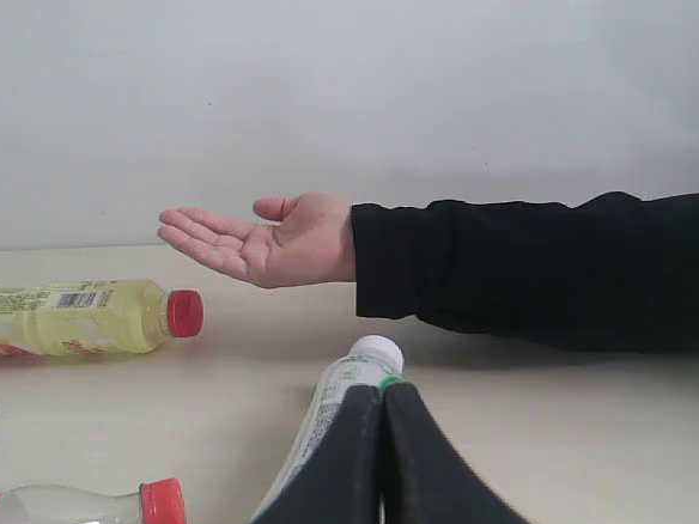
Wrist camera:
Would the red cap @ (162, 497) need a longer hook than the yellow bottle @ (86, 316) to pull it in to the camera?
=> no
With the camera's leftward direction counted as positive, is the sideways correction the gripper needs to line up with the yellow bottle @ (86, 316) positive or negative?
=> positive
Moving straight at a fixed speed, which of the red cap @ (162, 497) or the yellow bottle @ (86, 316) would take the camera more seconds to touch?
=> the yellow bottle
